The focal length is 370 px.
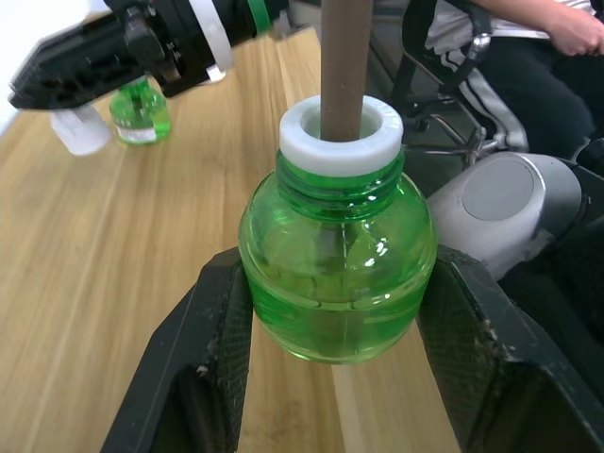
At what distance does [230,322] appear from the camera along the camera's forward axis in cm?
6.8

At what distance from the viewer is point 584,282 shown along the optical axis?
26.6 cm

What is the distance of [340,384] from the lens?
0.619 ft

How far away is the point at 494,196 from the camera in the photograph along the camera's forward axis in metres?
0.297

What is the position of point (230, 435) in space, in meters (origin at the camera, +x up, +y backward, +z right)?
(-0.037, -0.066, -0.012)

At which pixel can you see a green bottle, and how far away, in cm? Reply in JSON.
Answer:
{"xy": [336, 268], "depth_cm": 6.9}

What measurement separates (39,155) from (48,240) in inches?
3.70

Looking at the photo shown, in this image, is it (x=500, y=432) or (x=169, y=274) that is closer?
(x=500, y=432)

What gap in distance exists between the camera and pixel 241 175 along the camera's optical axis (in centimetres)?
28.9

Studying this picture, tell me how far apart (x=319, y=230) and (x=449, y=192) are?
297mm

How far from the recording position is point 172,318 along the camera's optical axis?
0.066m

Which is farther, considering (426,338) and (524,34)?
(524,34)

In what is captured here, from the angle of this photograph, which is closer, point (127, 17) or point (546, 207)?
point (127, 17)

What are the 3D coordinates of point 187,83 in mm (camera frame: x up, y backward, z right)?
(74, -193, -57)

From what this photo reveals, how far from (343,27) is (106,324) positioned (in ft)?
0.649

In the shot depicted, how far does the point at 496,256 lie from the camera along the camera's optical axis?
0.961ft

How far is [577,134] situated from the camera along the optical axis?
2.696 feet

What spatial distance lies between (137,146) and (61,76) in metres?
0.132
